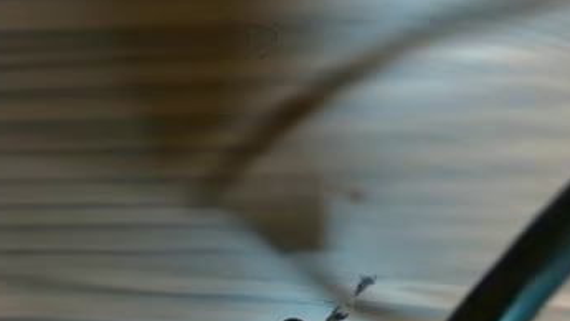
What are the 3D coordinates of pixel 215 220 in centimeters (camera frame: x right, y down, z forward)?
(-1.4, 1.2, 10.8)

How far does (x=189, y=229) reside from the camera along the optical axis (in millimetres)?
109

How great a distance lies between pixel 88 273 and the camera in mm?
112

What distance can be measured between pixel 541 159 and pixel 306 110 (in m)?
0.048

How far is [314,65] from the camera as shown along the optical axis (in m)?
0.097

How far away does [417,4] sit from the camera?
0.093 metres

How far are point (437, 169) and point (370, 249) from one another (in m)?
0.022

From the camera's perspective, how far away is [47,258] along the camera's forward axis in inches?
4.36

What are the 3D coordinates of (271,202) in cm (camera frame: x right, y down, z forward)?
(-0.2, 0.8, 10.7)

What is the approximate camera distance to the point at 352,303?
116 millimetres

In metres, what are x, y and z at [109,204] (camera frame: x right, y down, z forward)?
(-0.034, 0.008, 0.106)

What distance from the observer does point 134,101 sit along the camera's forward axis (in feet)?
0.324

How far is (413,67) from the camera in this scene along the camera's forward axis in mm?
97

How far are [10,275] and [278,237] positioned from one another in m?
0.055

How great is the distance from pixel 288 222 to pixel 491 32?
53 mm

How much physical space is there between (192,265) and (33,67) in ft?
0.156

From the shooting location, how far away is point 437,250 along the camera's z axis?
111 mm

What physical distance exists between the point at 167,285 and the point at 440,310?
0.195 feet
